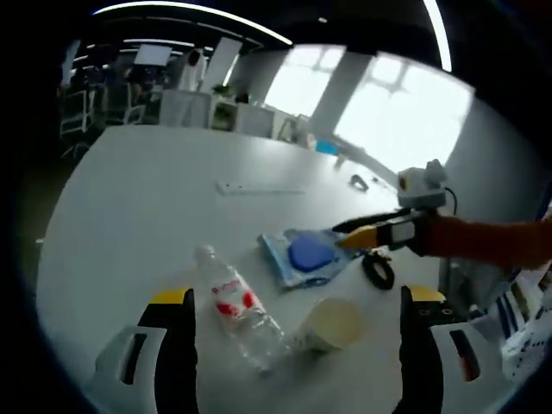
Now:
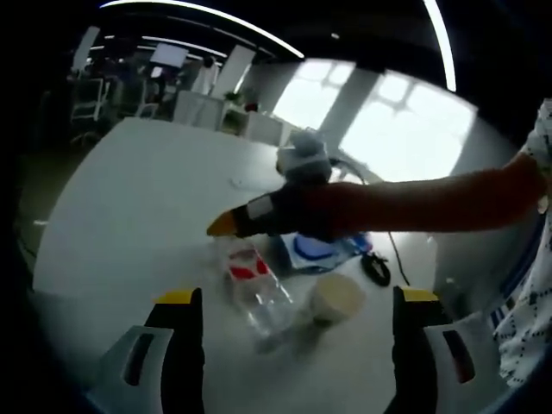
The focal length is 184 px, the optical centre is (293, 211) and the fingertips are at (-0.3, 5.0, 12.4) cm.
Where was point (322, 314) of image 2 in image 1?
[317, 346]
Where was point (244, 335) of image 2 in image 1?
[237, 364]
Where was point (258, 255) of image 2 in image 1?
[244, 286]
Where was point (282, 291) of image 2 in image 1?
[272, 322]
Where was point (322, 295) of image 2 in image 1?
[315, 329]
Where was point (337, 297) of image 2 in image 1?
[332, 329]
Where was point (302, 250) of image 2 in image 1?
[297, 261]
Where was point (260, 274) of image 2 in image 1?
[247, 308]
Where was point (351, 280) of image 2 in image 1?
[347, 305]
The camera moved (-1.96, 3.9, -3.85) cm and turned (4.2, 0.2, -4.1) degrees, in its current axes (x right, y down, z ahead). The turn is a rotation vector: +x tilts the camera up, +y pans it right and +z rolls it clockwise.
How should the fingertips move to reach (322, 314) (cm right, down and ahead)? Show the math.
In image 1: (317, 346)
Lens distortion: too large to triangulate
Depth by eye ≈ 18.4 cm
Right of the camera ≈ 3.2 cm
Down from the camera ≈ 11.7 cm
Offset = (right, down, depth) − fingertips = (3.2, 11.7, 18.4) − (-0.3, 5.0, 12.4) = (3.5, 6.7, 6.0) cm
Is that point where the fingertips would close? no
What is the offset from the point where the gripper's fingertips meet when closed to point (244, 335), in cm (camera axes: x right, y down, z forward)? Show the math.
In image 1: (237, 364)
Lens distortion: too large to triangulate
Depth by eye ≈ 17.6 cm
Right of the camera ≈ -5.9 cm
Down from the camera ≈ 14.7 cm
Offset = (right, down, depth) − fingertips = (-5.9, 14.7, 17.6) − (-0.3, 5.0, 12.4) = (-5.6, 9.7, 5.2) cm
Is that point where the fingertips would close? no
